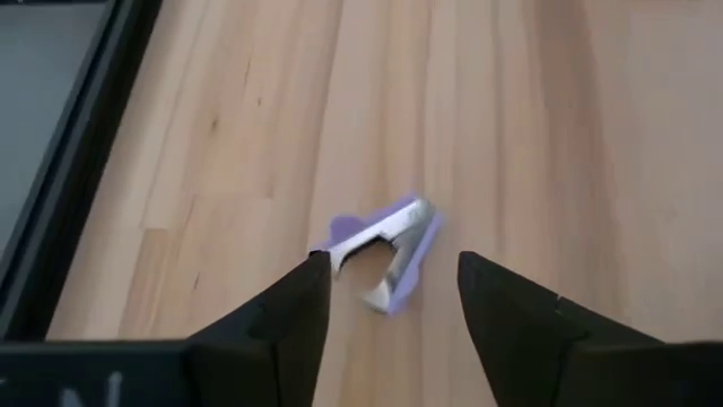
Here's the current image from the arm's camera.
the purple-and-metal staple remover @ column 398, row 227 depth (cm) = 17.4
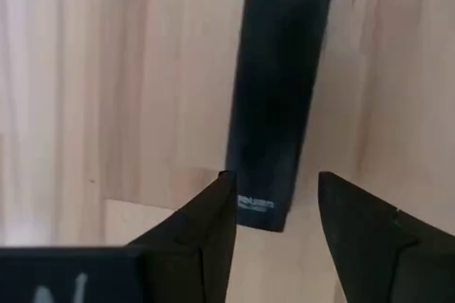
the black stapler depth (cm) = 11.7
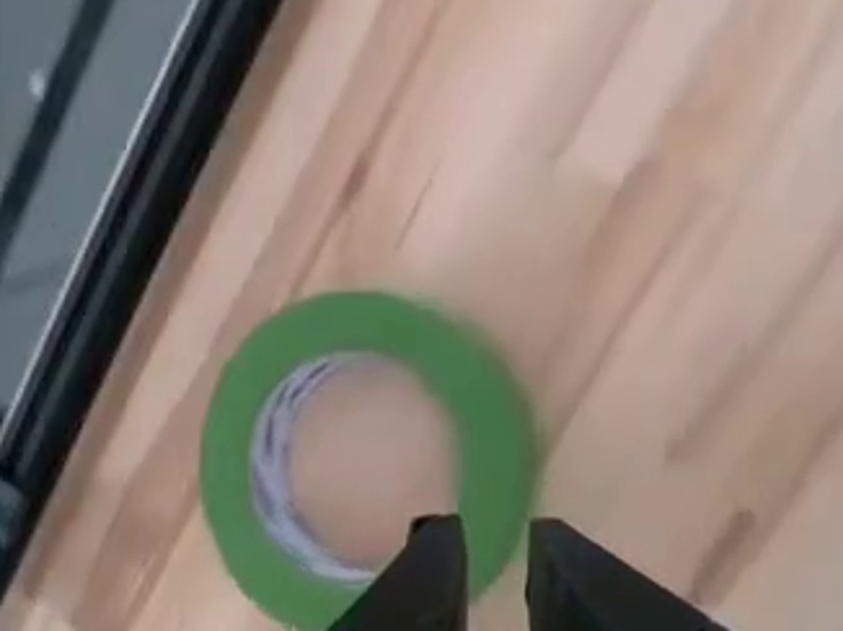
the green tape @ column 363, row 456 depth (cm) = 31.1
